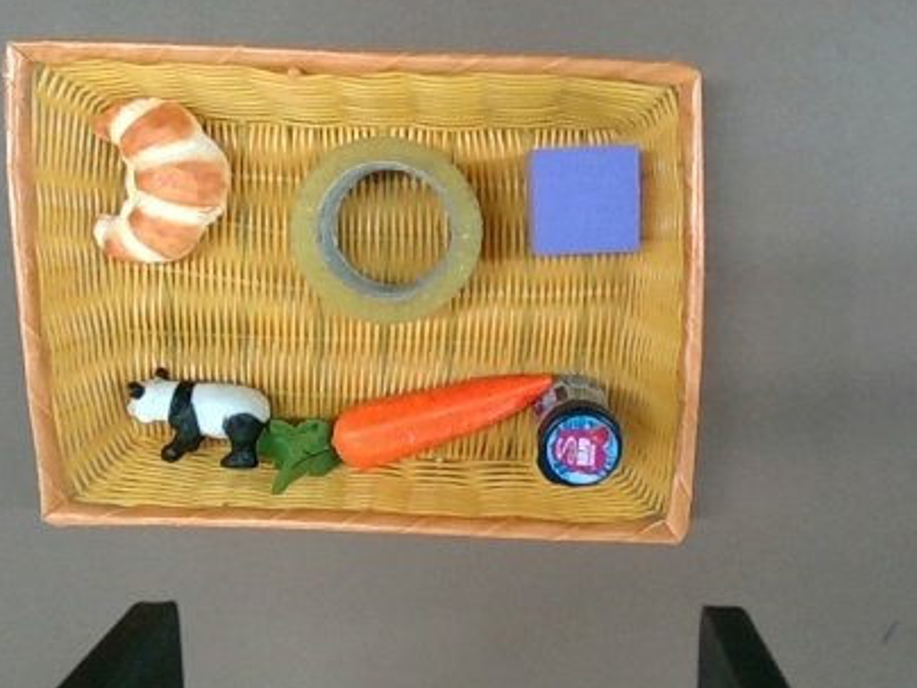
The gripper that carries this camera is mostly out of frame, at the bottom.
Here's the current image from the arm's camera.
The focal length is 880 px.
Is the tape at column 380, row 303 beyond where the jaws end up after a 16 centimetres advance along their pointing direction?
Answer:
Yes
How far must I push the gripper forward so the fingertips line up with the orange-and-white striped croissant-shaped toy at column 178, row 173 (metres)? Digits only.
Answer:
0.358
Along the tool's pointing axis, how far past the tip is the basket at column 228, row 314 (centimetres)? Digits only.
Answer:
41.2
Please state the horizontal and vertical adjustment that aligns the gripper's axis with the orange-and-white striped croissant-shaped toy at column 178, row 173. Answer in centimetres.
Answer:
left 17.5 and up 12.0
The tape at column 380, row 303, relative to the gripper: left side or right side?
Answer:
left
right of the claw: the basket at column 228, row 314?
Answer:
No
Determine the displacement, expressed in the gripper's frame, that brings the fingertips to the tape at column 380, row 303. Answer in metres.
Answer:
left 0.059, up 0.044 and forward 0.364
